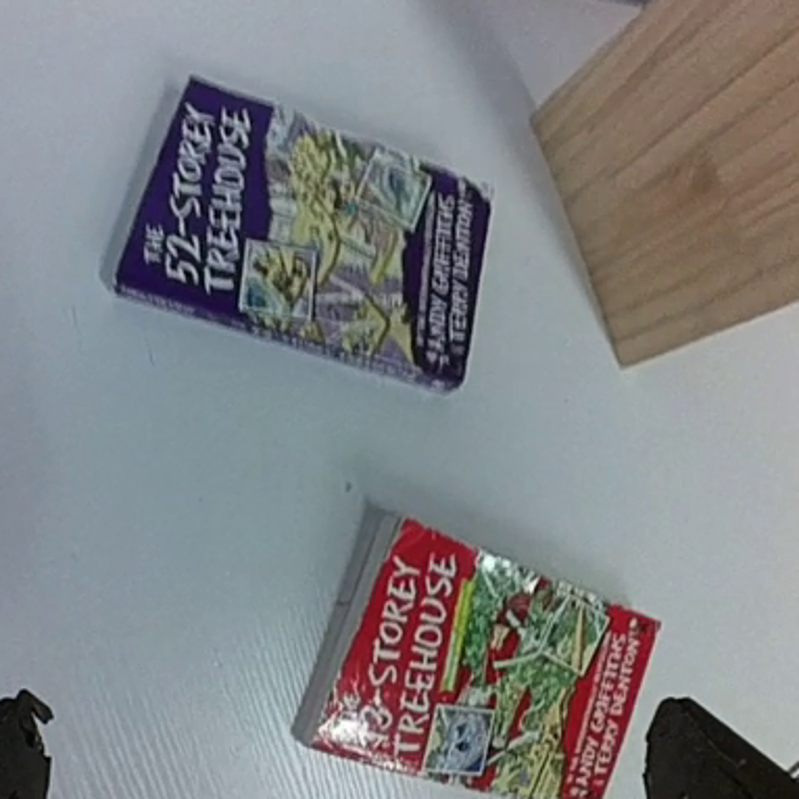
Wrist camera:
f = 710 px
Q: To move the view from the red book near (476, 672) over to the purple book near (291, 230), should the frame pan left or right?
A: left
Q: If the red book near (476, 672) were turned to face the purple book near (291, 230), would it be facing to the right or left in the photo?
A: left
Q: If detections are sorted by top-left-origin y in descending order, which comes first, the purple book near (291, 230) or the red book near (476, 672)?
A: the red book
Q: Treated as a south-up map, would the purple book near (291, 230) lie to the south of the red book near (476, 672)?
A: yes
